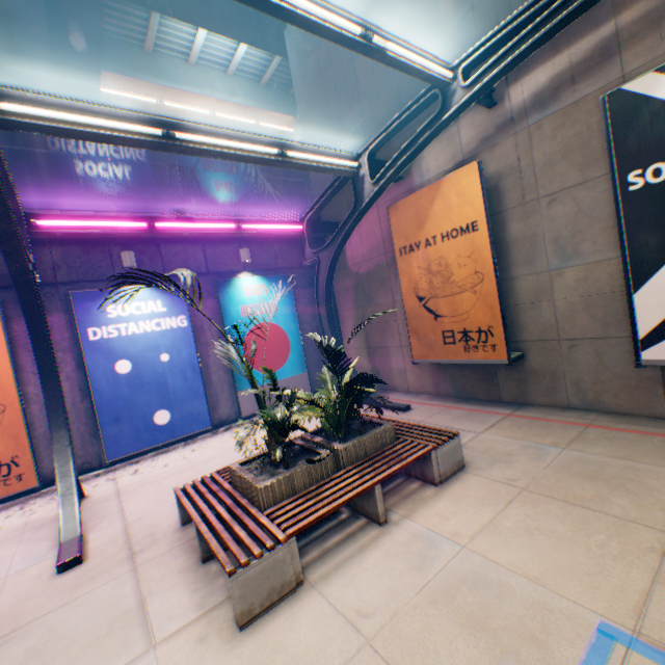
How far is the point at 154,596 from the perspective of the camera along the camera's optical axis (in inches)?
153

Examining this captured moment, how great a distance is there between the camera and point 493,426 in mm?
6961

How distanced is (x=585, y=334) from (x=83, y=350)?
11.3m

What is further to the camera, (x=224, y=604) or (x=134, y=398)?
(x=134, y=398)

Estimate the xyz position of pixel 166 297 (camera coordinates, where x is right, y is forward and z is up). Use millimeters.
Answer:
(-4669, 9367, 981)

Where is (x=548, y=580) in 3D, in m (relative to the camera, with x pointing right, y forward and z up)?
(2.07, 3.20, -2.38)

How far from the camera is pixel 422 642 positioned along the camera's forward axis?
9.27 feet

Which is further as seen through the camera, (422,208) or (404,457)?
(422,208)

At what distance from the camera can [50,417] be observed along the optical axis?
6637mm

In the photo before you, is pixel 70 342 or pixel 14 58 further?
pixel 14 58

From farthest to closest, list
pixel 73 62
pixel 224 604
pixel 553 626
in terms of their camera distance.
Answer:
pixel 73 62
pixel 224 604
pixel 553 626

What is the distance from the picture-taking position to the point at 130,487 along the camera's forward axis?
7.16 meters

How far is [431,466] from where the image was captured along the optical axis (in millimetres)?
5133

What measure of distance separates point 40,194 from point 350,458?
31.1 feet

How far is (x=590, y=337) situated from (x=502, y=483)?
385 centimetres

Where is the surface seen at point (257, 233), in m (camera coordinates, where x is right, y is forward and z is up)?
(-2.29, 10.09, 3.01)

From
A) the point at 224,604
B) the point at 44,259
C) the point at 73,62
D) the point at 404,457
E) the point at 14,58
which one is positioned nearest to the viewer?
the point at 224,604

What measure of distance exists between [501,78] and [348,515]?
7.75 m

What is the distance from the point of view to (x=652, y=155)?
4949 millimetres

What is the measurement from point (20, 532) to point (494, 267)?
413 inches

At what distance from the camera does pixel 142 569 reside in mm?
4410

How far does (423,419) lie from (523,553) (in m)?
4.55

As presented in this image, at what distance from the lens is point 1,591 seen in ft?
14.7
